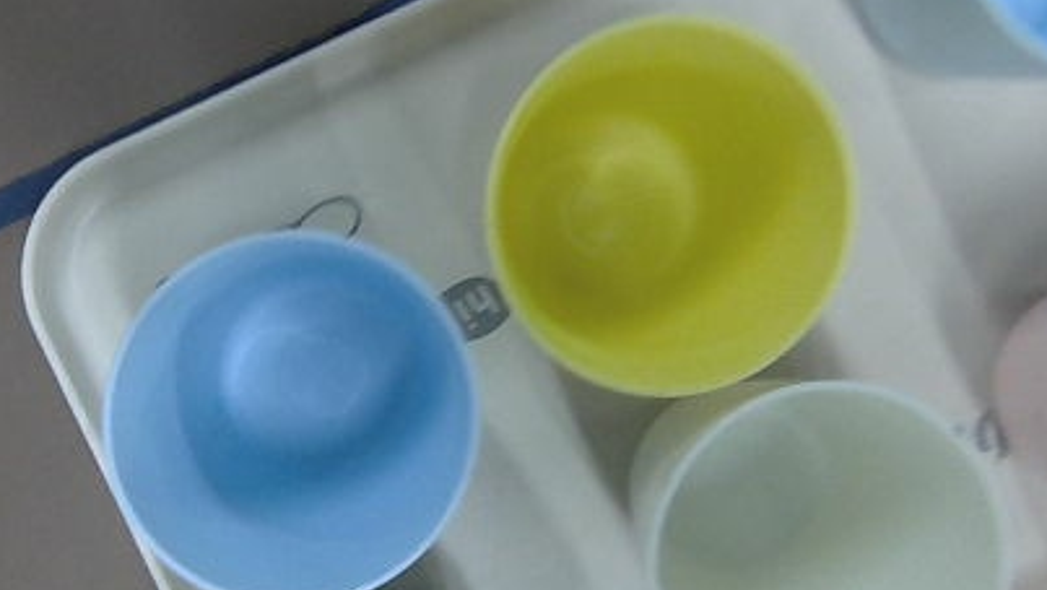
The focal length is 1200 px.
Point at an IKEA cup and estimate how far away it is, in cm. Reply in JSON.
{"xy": [668, 178], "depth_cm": 30.3}
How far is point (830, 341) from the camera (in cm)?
32.8
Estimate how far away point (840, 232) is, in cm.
24.8
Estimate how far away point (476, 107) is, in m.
0.324
